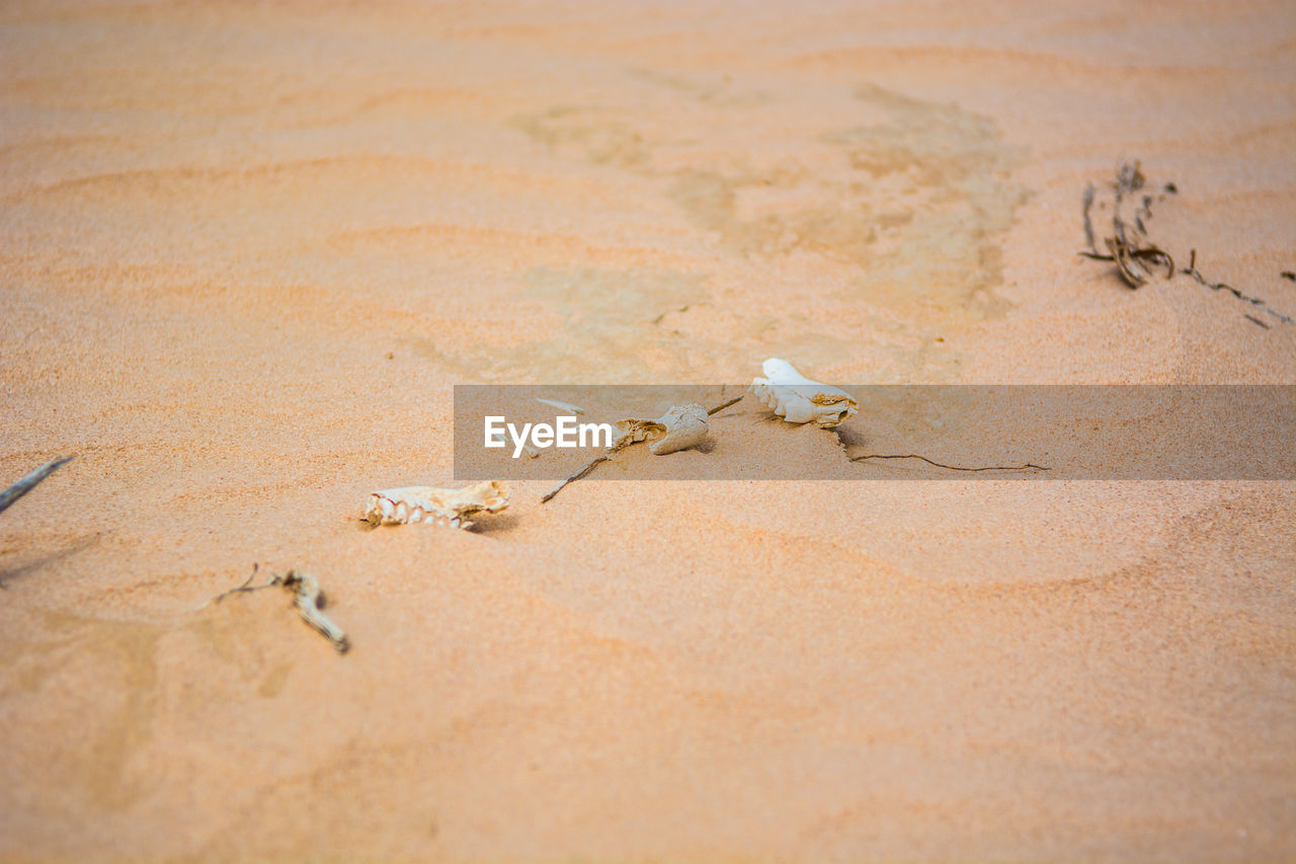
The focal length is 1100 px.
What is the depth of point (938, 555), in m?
0.772
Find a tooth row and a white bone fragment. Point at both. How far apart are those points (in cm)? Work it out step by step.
Tooth row: pixel (412, 514), depth ≈ 77.6 cm
White bone fragment: pixel (435, 504), depth ≈ 78.3 cm
Offset in the image plane ≈ 1.6 cm
Depth offset = 78.3 - 77.6 = 0.7 cm
Total distance = sqrt(offset in the image plane^2 + depth offset^2) = sqrt(1.6^2 + 0.7^2) = 1.7 cm
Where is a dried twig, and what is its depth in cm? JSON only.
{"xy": [614, 452], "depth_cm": 88.6}
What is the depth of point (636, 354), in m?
1.019
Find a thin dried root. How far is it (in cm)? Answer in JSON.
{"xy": [944, 466], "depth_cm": 89.1}
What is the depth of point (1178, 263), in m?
1.124
